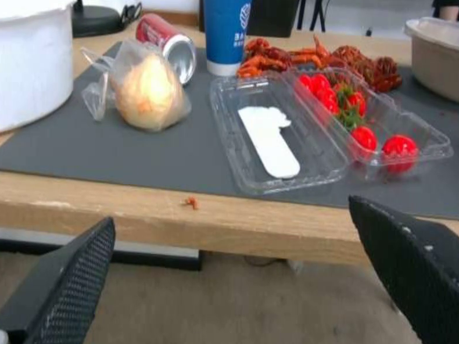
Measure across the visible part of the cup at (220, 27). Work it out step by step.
Physical size ≈ 6.4 cm
Opposite edges: (204, 27), (246, 27)
Size in the image = 246 − 204 = 42 px
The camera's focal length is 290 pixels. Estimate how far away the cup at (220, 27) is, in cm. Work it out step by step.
Depth = focal length × physical size / size in the image = 290 × 6.4 / 42 = 44.2 cm
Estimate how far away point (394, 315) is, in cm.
111.2
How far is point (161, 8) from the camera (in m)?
0.747
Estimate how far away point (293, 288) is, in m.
1.155
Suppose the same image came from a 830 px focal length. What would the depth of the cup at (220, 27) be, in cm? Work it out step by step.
Depth = focal length × physical size / size in the image = 830 × 6.4 / 42 = 126.5 cm
